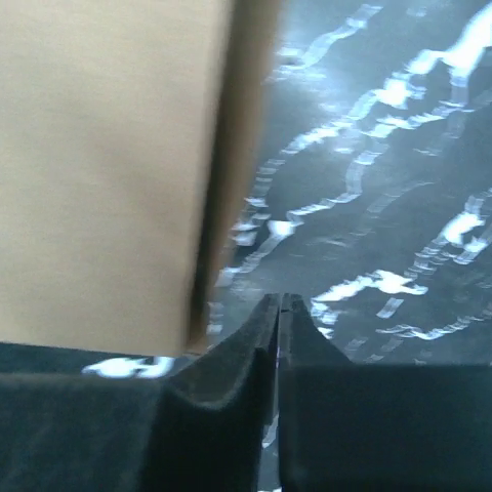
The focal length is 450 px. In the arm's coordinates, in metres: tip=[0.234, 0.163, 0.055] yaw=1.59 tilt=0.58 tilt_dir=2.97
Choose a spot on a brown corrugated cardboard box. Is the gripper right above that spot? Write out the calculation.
Brown corrugated cardboard box: pixel (64, 112)
Going straight down, the gripper lands at: (270, 263)
Error right in the picture ≈ -0.073 m
Error up in the picture ≈ 0.062 m
Picture right, in the arm's axes = (cos(yaw), sin(yaw)) = (cos(1.59), sin(1.59)) = (-0.019, 1.000)
Picture up, in the arm's axes = (-sin(yaw), cos(yaw)) = (-1.000, -0.019)
Move = error right × picture right + error up × picture up = -0.073 × (-0.019, 1.000) + 0.062 × (-1.000, -0.019) = (-0.061, -0.074) m
Goal = tip + move = (0.234, 0.163) + (-0.061, -0.074) = (0.173, 0.089) m
Length of the move = √((-0.061)² + (-0.074)²) = 0.096 m
Lined up (within 0.02 m)? 0.096 ≥ 0.02, so no
